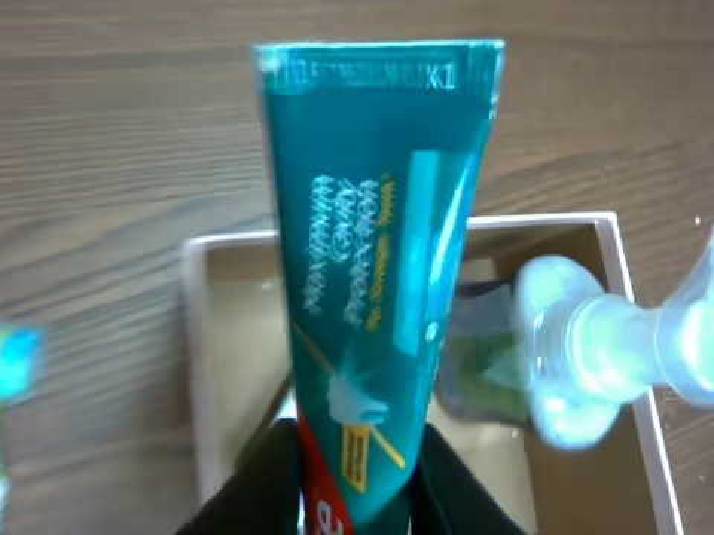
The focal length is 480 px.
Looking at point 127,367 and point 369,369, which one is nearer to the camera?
point 369,369

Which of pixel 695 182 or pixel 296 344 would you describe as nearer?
pixel 296 344

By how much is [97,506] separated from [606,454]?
0.249 metres

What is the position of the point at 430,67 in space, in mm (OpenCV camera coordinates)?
(8, -23, 55)

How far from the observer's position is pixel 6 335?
0.778 feet

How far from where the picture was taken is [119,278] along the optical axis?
0.838 feet

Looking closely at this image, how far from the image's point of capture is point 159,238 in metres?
0.265

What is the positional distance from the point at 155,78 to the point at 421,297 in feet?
0.907

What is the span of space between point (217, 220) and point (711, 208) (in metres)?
0.376

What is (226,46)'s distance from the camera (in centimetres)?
29.4

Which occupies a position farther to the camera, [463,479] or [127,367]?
[127,367]

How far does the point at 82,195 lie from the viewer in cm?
25.8

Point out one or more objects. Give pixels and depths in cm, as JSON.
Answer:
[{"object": "teal toothpaste tube", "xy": [380, 223], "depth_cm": 5.9}, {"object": "pump bottle", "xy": [625, 349], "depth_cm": 16.9}]

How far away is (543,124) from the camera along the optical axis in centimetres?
34.8

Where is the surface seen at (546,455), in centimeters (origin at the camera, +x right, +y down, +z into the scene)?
(11.0, 10.9, 27.8)

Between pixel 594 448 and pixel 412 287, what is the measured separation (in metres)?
0.227

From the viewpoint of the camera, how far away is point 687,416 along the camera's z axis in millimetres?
337

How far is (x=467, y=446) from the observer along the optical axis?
28.9 centimetres
